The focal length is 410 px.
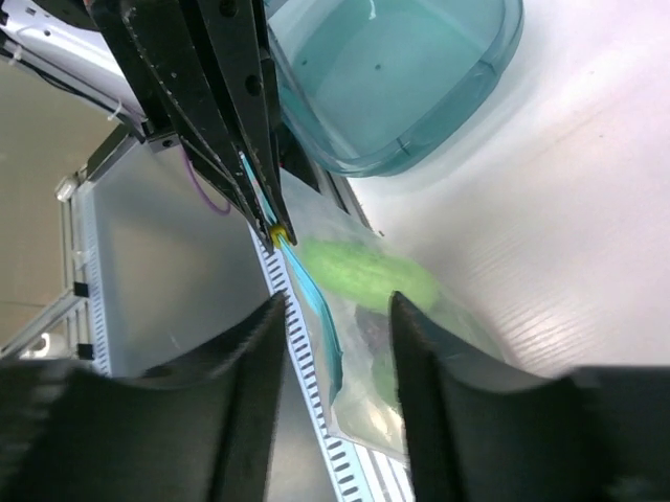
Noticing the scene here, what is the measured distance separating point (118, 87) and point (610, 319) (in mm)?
763

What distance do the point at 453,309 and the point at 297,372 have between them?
204 mm

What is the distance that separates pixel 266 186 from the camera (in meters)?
0.211

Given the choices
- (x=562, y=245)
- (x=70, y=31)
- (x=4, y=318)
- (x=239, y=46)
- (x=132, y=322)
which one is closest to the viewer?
(x=239, y=46)

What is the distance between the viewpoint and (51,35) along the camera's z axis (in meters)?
0.426

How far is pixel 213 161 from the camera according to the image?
22.1 cm

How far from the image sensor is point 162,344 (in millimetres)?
602

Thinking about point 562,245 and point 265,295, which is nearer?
point 562,245

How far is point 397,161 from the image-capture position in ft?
1.284

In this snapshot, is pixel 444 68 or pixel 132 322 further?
pixel 132 322

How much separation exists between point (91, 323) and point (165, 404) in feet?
2.540

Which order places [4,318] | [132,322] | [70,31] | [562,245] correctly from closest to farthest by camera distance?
[562,245] < [70,31] < [132,322] < [4,318]

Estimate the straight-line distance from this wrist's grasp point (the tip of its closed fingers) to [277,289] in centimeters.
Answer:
37.9

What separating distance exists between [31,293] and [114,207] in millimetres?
847

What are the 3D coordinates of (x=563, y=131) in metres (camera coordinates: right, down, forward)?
(0.215, -0.118, 0.389)

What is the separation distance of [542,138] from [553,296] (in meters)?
0.156

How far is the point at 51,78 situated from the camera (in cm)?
64.6

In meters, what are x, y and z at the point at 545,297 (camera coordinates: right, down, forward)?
(0.183, 0.039, 0.361)

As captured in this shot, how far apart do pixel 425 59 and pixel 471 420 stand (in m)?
0.512

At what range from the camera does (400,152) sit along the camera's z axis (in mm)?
384

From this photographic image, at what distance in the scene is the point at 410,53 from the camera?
0.506 metres

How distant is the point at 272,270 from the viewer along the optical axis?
20.96 inches

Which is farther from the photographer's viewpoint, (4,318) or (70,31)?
(4,318)

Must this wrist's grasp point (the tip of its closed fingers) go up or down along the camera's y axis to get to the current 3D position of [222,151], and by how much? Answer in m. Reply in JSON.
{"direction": "up", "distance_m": 0.067}

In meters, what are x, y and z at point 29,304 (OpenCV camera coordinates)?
(-1.023, 0.169, 1.335)

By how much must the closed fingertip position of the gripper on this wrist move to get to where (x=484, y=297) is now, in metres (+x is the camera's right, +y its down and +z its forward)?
(0.139, 0.025, 0.239)

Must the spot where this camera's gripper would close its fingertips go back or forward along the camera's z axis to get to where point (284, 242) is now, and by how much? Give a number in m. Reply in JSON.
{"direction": "forward", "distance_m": 0.069}
